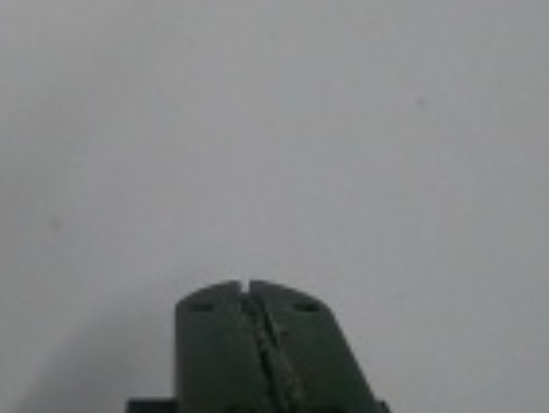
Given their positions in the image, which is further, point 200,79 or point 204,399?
point 200,79

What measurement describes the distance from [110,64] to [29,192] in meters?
0.031

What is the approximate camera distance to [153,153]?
14.8cm

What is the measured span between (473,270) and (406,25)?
0.177 ft

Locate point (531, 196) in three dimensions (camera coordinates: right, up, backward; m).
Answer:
(0.047, 0.001, -0.164)

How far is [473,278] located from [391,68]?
1.78 inches

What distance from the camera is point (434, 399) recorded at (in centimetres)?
13.9

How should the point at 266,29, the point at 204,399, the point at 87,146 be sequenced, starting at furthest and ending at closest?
1. the point at 266,29
2. the point at 87,146
3. the point at 204,399

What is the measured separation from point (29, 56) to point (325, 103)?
5.5 centimetres

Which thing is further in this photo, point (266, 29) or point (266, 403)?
point (266, 29)

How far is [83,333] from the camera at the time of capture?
129 mm

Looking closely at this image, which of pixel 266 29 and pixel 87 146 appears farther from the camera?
pixel 266 29

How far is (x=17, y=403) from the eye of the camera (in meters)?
0.121

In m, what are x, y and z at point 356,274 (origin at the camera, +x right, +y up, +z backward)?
(0.014, -0.012, -0.147)

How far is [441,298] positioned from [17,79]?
0.083 m

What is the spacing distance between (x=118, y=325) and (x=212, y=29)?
0.063 m

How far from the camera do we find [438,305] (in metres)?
0.148

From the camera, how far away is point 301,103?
16.2 cm

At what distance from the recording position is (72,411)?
4.83 inches

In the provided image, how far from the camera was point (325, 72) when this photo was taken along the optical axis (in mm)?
167

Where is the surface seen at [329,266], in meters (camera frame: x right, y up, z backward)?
(0.009, -0.011, -0.146)

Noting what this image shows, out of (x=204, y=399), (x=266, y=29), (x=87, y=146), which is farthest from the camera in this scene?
(x=266, y=29)

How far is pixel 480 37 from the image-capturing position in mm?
181
